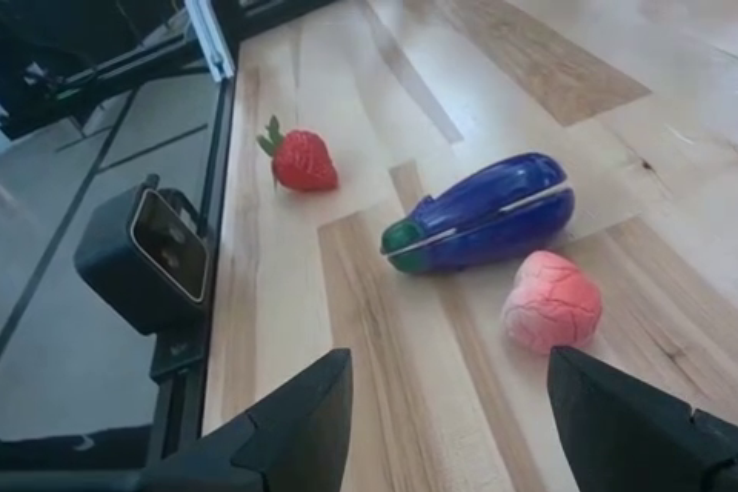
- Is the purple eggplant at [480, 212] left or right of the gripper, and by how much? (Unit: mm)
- 16 millimeters to the right
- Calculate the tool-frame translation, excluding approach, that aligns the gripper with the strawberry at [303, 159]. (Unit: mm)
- 63 millimeters to the left, 23 millimeters up
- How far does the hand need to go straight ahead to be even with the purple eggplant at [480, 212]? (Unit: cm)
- 7.9 centimeters
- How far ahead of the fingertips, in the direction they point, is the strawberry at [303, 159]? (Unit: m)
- 0.168 meters
